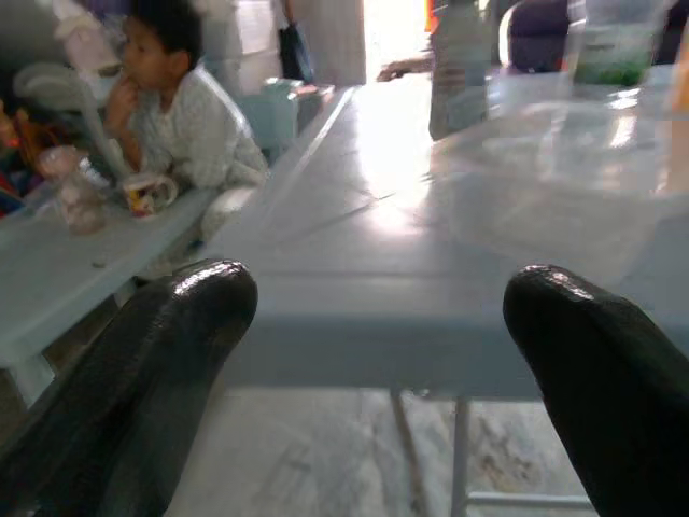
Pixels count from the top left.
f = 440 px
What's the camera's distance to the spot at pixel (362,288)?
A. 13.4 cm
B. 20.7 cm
B.
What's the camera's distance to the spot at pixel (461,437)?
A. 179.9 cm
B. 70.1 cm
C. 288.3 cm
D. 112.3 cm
B.
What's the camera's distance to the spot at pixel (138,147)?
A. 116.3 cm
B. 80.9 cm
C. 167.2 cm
A.
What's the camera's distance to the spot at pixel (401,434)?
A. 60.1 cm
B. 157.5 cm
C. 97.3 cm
C.
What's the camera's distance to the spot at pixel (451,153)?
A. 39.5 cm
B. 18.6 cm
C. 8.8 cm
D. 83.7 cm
A.
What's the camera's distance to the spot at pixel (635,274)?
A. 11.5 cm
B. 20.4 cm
B.
